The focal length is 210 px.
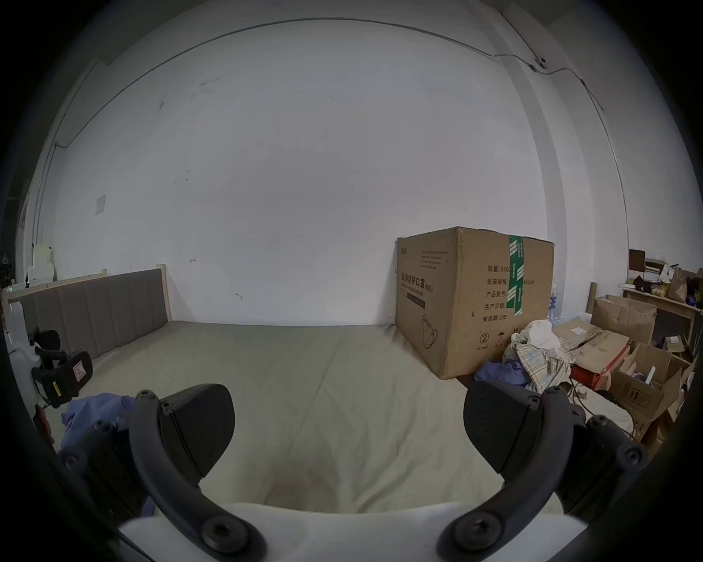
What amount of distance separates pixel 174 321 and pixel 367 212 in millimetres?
1434

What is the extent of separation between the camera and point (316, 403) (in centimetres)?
50.8

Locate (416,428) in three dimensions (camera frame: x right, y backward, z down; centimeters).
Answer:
(15.6, -40.5, 35.3)

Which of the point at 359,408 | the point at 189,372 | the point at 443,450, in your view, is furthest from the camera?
the point at 189,372

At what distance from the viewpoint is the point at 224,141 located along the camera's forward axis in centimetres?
96.9

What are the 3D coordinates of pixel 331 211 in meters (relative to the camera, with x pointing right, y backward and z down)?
(-0.113, -1.103, -0.386)

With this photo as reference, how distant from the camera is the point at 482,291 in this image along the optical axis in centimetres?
57.4

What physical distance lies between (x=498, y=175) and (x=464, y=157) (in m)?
0.333

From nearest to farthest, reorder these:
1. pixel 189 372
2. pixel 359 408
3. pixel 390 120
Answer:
pixel 359 408 → pixel 189 372 → pixel 390 120

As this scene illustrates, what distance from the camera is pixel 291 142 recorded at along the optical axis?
1021mm

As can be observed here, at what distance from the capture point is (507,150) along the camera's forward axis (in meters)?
1.129

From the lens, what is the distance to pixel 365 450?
1.144ft

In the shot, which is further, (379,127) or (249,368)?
(379,127)

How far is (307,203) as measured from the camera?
1.085 m

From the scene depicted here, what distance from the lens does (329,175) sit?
1.072 metres

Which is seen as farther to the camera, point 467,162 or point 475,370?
point 467,162

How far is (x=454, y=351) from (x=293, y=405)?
51.6 centimetres

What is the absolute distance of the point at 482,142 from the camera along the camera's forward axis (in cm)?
110.5

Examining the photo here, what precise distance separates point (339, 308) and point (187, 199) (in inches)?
47.80

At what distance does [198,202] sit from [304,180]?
703 millimetres

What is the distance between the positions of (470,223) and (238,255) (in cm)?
145.0

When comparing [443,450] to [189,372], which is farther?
[189,372]

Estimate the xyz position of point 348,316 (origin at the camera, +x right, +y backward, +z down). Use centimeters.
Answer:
(-1.7, -119.1, 20.2)
